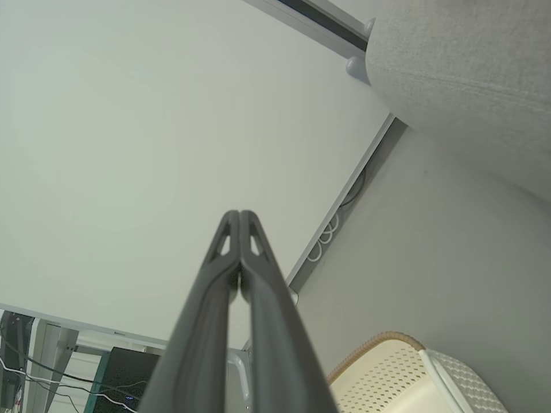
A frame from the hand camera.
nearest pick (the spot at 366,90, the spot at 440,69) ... The spot at 440,69.
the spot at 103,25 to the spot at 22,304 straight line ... 77.5 cm.
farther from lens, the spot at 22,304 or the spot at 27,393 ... The spot at 27,393.
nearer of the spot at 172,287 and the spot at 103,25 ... The spot at 103,25.
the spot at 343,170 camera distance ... 75.1 cm.
